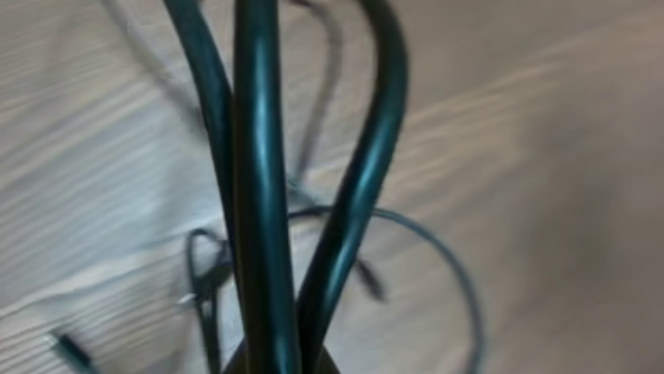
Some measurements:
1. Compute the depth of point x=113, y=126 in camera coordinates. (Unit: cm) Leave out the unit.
36.6
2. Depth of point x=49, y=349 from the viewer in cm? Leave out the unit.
32.5
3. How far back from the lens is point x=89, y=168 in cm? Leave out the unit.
35.6
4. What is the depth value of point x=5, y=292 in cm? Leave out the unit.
32.5
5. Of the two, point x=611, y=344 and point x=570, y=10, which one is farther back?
point x=570, y=10
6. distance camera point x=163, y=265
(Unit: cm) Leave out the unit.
35.5
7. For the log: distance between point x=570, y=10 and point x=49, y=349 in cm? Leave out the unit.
50.1
